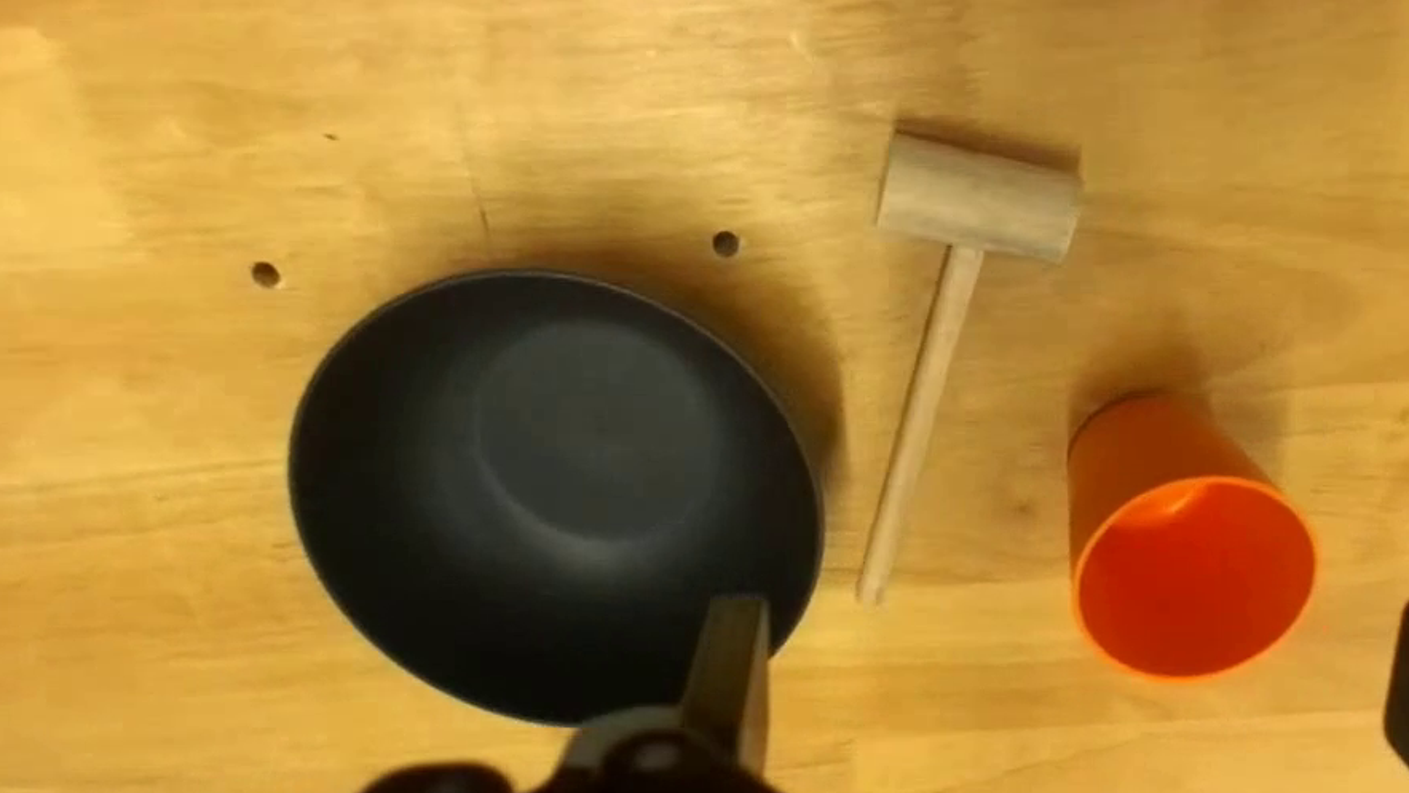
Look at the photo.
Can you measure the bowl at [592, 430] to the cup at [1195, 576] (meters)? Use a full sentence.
The vector from the bowl at [592, 430] to the cup at [1195, 576] has a length of 0.230 m.
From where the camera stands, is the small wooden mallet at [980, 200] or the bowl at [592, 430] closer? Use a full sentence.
Comparing the small wooden mallet at [980, 200] with the bowl at [592, 430], the nearer to the camera is the small wooden mallet.
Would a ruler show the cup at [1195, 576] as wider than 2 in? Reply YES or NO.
YES
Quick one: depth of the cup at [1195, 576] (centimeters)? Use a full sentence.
Along the camera's viewing axis, the cup at [1195, 576] is 42.6 cm out.
